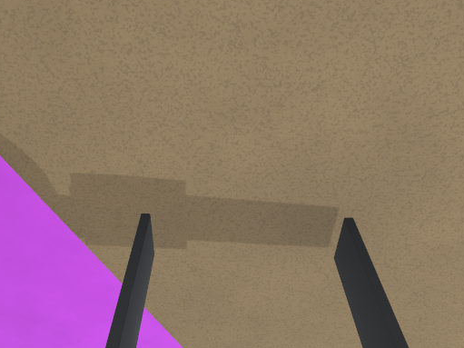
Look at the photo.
The fingertips would draw even with the surface at column 57, row 282 after a forward move of 0.086 m.
The fingertips would draw even with the surface at column 164, row 256 after a forward move of 0.005 m.
The Euclidean distance from the gripper fingertips to the box at column 276, row 103 is 0.050 m.
The off-center distance of the surface at column 57, row 282 from the gripper centerline is 0.131 m to the left.
